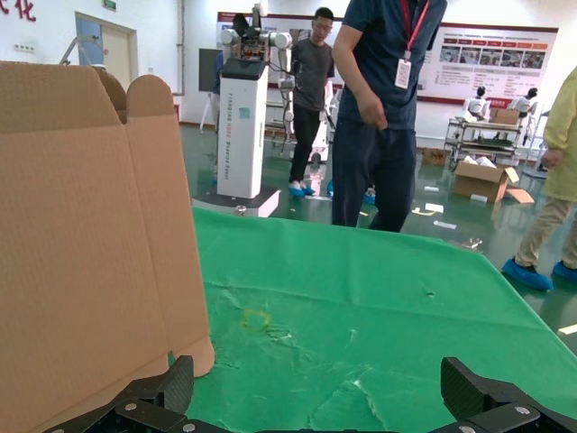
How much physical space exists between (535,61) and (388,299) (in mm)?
6177

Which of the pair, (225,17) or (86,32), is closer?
(86,32)

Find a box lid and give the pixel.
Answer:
(91, 226)

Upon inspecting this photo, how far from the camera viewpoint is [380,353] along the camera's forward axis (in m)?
0.43

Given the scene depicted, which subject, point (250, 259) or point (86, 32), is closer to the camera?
point (250, 259)

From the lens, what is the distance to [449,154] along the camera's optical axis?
5.22m

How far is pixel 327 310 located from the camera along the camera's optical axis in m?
0.50

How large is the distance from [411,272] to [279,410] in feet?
1.27

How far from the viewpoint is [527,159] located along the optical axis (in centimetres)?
484.5

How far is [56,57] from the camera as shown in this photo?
4.65 metres

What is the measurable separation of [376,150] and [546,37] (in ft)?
17.31

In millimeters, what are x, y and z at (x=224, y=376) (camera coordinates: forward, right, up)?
(371, -69, -167)

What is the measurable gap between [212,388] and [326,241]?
43.5cm

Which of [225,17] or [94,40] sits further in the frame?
[225,17]

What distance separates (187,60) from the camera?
19.835 ft

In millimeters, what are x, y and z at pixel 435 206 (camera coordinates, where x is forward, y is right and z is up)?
(3471, 1424, 124)

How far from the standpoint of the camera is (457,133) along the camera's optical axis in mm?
5048

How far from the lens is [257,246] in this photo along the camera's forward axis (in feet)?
2.27
